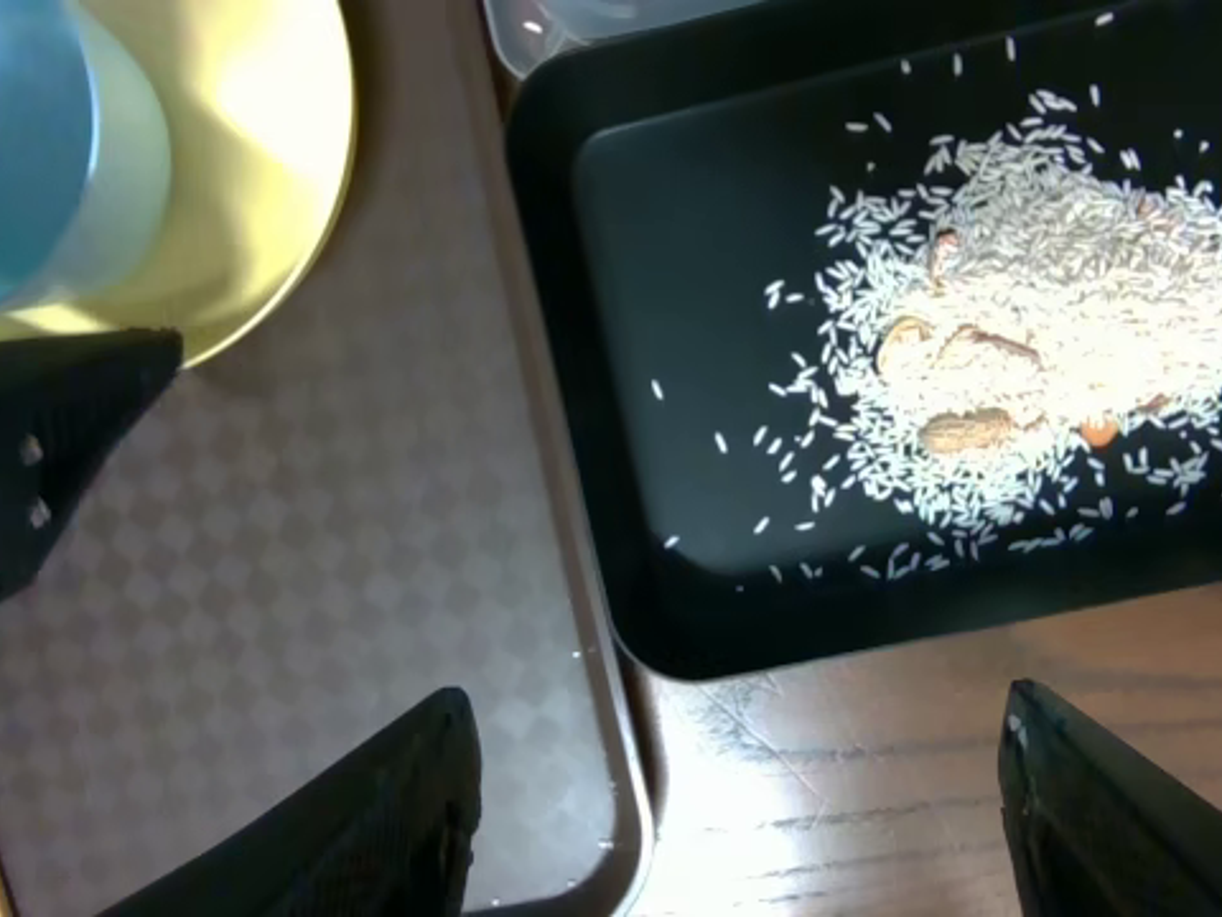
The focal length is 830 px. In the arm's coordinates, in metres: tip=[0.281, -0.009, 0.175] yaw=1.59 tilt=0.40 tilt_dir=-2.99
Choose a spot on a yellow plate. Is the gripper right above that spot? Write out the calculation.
Yellow plate: pixel (248, 59)
Spot straight below the gripper: (755, 541)
Offset right in the image ≈ -0.171 m
Offset up in the image ≈ 0.160 m
Image right, in the arm's axes = (cos(yaw), sin(yaw)) = (cos(1.59), sin(1.59)) = (-0.019, 1.000)
Image up, in the arm's axes = (-sin(yaw), cos(yaw)) = (-1.000, -0.019)
Move = offset right × image right + offset up × image up = -0.171 × (-0.019, 1.000) + 0.160 × (-1.000, -0.019) = (-0.157, -0.174) m
Target = tip + move = (0.281, -0.009) + (-0.157, -0.174) = (0.124, -0.183) m
Length of the move = √((-0.157)² + (-0.174)²) = 0.234 m
Lined up (within 0.02 m)? 0.234 ≥ 0.02, so no
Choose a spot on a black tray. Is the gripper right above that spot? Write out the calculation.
Black tray: pixel (683, 149)
Spot straight below the gripper: (755, 541)
Offset right in the image ≈ -0.024 m
Offset up in the image ≈ 0.130 m
Image right, in the arm's axes = (cos(yaw), sin(yaw)) = (cos(1.59), sin(1.59)) = (-0.019, 1.000)
Image up, in the arm's axes = (-sin(yaw), cos(yaw)) = (-1.000, -0.019)
Move = offset right × image right + offset up × image up = -0.024 × (-0.019, 1.000) + 0.130 × (-1.000, -0.019) = (-0.130, -0.026) m
Target = tip + move = (0.281, -0.009) + (-0.130, -0.026) = (0.151, -0.035) m
Length of the move = √((-0.130)² + (-0.026)²) = 0.133 m
Lined up (within 0.02 m)? 0.133 ≥ 0.02, so no
